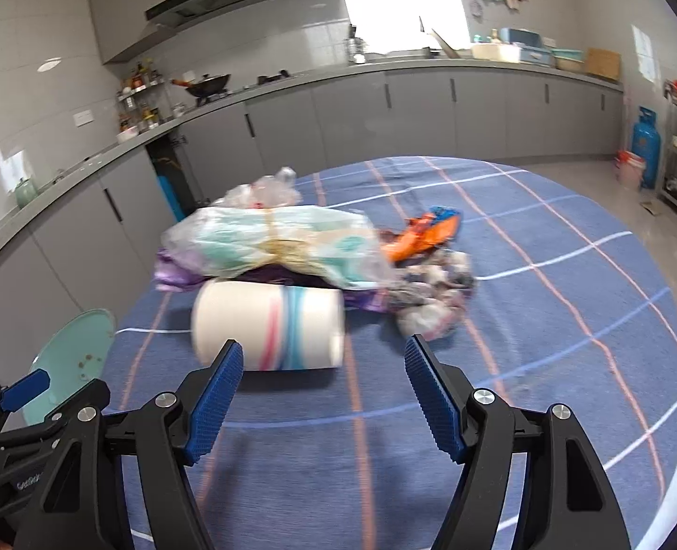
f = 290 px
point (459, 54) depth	1.5 metres
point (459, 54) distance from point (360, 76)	0.9 metres
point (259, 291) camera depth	0.2 metres
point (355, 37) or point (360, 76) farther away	point (355, 37)
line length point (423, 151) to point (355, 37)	1.0 metres
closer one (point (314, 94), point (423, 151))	point (314, 94)
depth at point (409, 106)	1.5 metres
